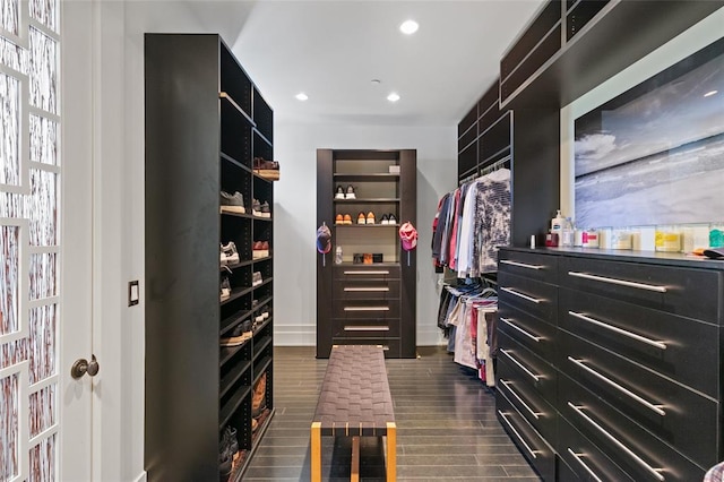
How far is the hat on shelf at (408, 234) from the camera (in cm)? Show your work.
Edges: (405, 222), (412, 250)
Real size across the line of sight: about 31.8 cm
Apparent size = sqrt((412 - 405)^2 + (250 - 222)^2) = 29 px
Focal length: about 360 px
Distance from the camera = focal length * real size / apparent size = 360 * 31.8 / 29 = 394.8 cm
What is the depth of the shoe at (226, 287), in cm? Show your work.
Edges: (225, 277), (225, 300)
Real size across the line of sight: about 12.6 cm
Apparent size = 300 - 277 = 23 px
Distance from the camera = focal length * real size / apparent size = 360 * 12.6 / 23 = 197.2 cm
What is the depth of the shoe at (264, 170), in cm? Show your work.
Edges: (253, 168), (279, 168)
Real size across the line of sight: about 19.0 cm
Apparent size = 279 - 253 = 26 px
Distance from the camera = focal length * real size / apparent size = 360 * 19.0 / 26 = 263.1 cm
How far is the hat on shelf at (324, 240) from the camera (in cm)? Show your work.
Edges: (324, 222), (323, 255)
Real size across the line of sight: about 36.1 cm
Apparent size = sqrt((324 - 323)^2 + (255 - 222)^2) = 33 px
Distance from the camera = focal length * real size / apparent size = 360 * 36.1 / 33 = 393.8 cm
